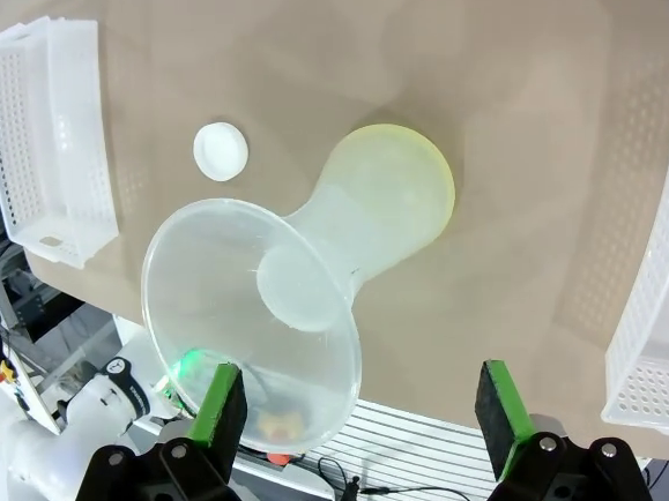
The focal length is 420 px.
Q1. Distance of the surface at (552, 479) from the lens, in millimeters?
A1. 83

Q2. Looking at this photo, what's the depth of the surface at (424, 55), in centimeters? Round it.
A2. 28

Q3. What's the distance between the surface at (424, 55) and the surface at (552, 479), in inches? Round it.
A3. 11

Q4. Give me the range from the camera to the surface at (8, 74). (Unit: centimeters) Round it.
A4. 41

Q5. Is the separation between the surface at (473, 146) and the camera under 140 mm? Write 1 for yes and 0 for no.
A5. 0

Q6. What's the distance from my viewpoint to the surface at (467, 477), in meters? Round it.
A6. 0.64

